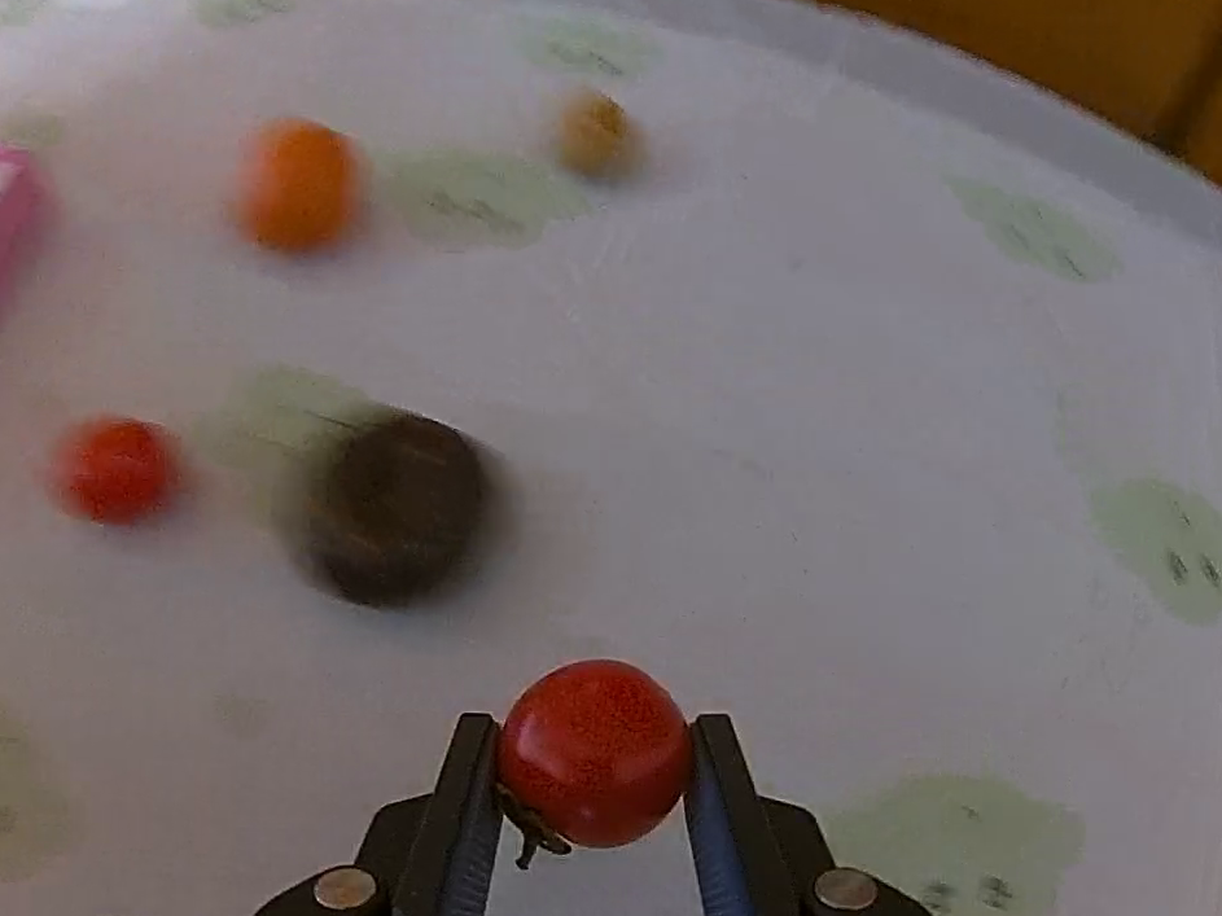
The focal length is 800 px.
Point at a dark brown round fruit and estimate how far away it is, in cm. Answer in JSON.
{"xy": [394, 509], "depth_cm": 16.0}
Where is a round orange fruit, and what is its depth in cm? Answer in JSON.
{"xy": [297, 183], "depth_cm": 19.7}
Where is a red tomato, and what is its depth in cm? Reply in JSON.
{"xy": [117, 470], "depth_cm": 16.5}
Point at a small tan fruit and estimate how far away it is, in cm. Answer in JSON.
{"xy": [595, 134], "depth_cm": 22.2}
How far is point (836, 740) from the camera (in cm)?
16.4
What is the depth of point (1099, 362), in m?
0.214
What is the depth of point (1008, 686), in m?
0.170
